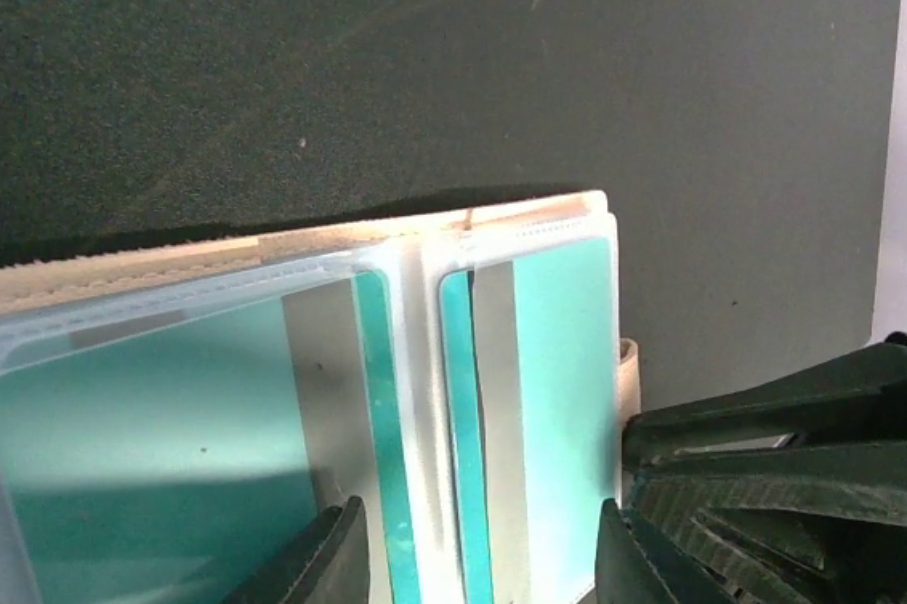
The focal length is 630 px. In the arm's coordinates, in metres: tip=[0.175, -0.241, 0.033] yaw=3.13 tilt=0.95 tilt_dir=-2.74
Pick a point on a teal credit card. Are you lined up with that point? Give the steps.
Teal credit card: at (529, 321)
Where the gripper would land if it went straight down: (396, 508)
Gap right in the image ~ 0.035 m
Gap up in the image ~ 0.029 m
Image right, in the arm's axes = (cos(yaw), sin(yaw)) = (cos(3.13), sin(3.13)) = (-1.000, 0.012)
Image up, in the arm's axes = (-sin(yaw), cos(yaw)) = (-0.012, -1.000)
Move = gap right * image right + gap up * image up = 0.035 * (-1.000, 0.012) + 0.029 * (-0.012, -1.000) = (-0.035, -0.029) m
Target = tip + move = (0.175, -0.241) + (-0.035, -0.029) = (0.140, -0.270) m
Length of the move = sqrt((-0.035)**2 + (-0.029)**2) = 0.045 m
Lined up (within 0.02 m)? 0.045 >= 0.02, so no
